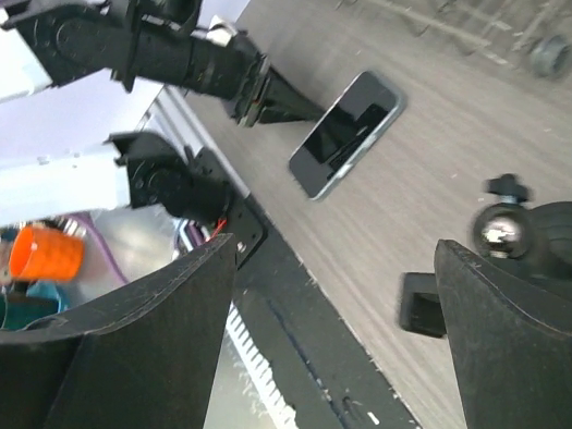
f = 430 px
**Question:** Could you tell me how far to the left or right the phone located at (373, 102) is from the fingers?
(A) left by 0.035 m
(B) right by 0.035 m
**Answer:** B

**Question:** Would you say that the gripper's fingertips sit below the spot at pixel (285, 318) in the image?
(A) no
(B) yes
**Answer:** A

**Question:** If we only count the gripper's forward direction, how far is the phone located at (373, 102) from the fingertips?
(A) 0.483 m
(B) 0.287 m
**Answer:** B

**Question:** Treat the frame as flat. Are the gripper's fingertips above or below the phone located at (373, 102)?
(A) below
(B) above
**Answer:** A

